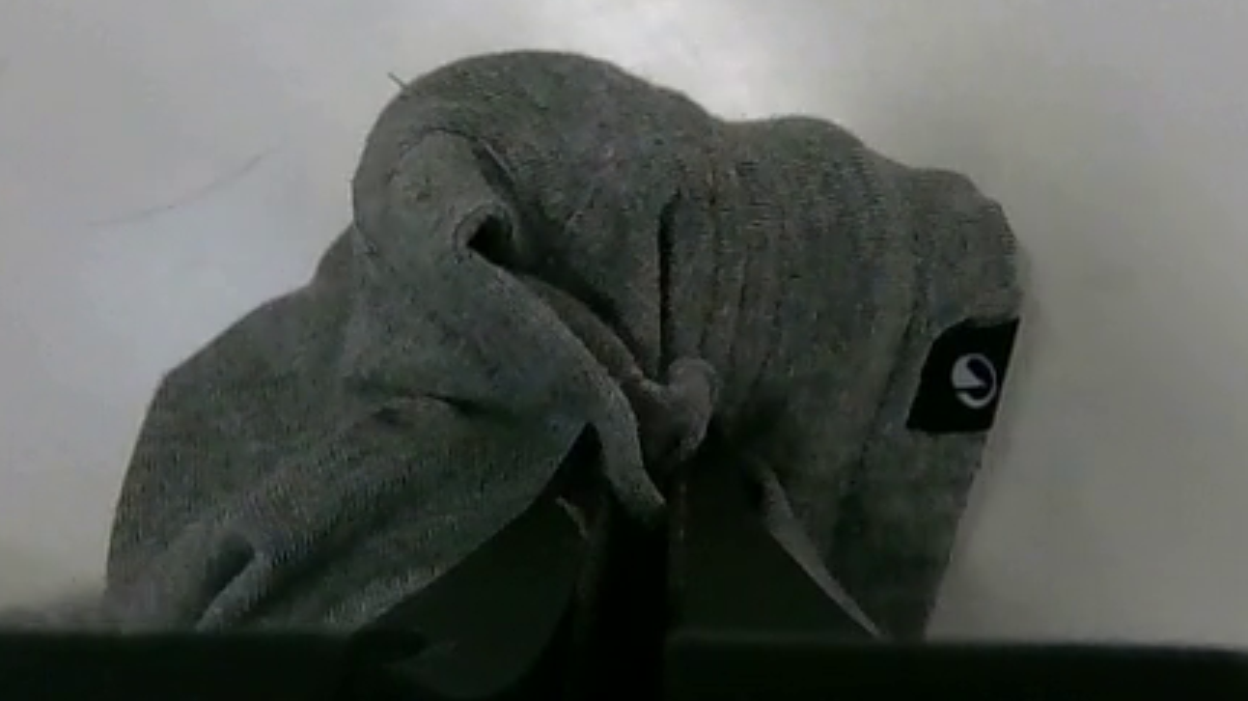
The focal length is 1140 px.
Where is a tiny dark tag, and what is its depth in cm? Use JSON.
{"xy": [962, 372], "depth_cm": 16.1}
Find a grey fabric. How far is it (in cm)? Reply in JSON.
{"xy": [577, 253], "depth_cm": 13.8}
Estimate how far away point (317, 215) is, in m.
0.18
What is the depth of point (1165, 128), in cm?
16.9
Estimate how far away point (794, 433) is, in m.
0.15
